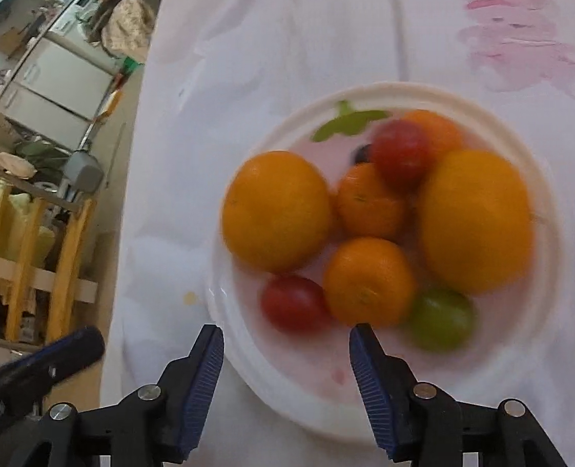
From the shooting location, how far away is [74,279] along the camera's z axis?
109.9cm

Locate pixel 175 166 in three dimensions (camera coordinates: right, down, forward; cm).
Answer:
(-8.5, -5.2, 22.6)

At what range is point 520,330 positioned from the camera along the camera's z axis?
0.349 ft

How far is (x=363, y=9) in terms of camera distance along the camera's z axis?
0.22m

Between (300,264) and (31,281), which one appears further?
(31,281)

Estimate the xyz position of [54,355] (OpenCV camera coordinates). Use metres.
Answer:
(-0.124, 0.063, 0.124)

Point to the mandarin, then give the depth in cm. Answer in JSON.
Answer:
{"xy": [370, 281], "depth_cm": 13.0}

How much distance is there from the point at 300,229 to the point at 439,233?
0.205 ft

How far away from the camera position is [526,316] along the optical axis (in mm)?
107

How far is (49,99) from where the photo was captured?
1624 millimetres

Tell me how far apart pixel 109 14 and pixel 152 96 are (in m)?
0.51

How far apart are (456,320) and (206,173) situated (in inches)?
7.29

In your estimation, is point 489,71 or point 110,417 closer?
point 110,417

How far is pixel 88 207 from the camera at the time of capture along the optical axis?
1.15 meters

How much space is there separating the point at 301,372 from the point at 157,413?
9.9 cm

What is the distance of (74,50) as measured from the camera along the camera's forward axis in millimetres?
1699

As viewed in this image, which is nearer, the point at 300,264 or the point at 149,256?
the point at 300,264

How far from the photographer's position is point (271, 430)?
15.4 centimetres
